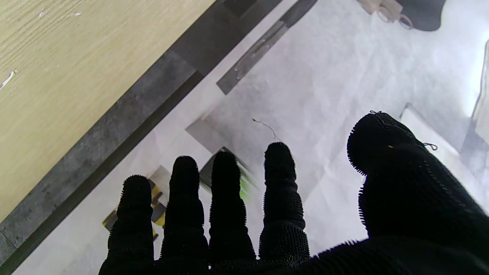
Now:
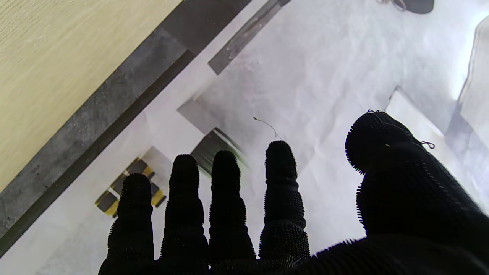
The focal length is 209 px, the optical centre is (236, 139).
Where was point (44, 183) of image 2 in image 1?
[54, 202]
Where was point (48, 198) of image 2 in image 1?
[57, 218]
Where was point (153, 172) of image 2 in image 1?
[161, 192]
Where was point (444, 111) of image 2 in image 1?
[457, 128]
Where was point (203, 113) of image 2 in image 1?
[212, 132]
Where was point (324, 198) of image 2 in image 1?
[335, 220]
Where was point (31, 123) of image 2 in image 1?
[45, 144]
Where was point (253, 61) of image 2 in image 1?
[261, 81]
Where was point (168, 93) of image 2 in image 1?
[177, 113]
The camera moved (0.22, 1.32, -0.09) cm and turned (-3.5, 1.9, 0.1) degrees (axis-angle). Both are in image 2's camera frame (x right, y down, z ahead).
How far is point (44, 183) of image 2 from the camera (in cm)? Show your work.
Same point in image 1: (54, 202)
Lens distortion: small
With the camera's turn undone = (54, 202) rotated by (3.5, -1.9, -0.1) degrees = (45, 190)
Shift in y = 190 - 183 = 7 px, too small to triangulate
Estimated depth: about 36.2 cm
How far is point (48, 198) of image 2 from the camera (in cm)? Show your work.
Same point in image 1: (57, 218)
Lens distortion: small
With the camera's turn undone = (57, 218) rotated by (3.5, -1.9, -0.1) degrees = (49, 206)
Shift in y = 206 - 198 = 8 px, too small to triangulate
Estimated depth: about 36.0 cm
